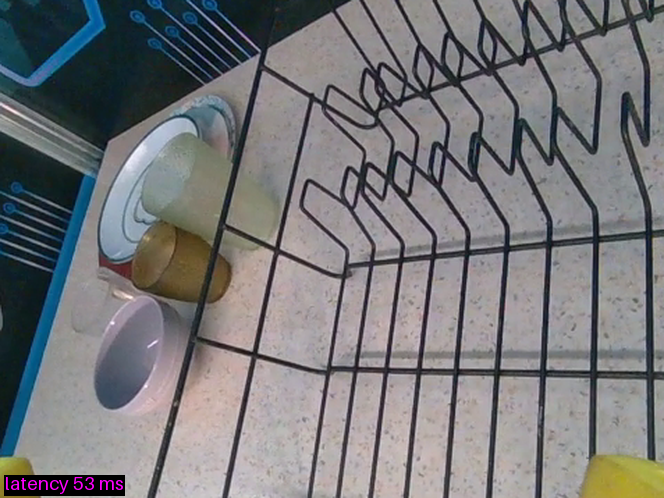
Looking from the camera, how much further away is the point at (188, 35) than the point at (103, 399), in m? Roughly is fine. 0.19 m.
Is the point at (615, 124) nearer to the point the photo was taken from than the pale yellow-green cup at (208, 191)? Yes.
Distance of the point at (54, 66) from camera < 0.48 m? No.
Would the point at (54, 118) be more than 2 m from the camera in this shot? No.
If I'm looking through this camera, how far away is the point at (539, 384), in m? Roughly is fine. 0.31 m.
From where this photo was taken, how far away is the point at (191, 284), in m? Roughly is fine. 0.51 m.
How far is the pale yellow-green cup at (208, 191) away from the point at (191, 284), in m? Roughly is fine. 0.10 m.
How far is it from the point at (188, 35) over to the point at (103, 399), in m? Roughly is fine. 0.45 m.
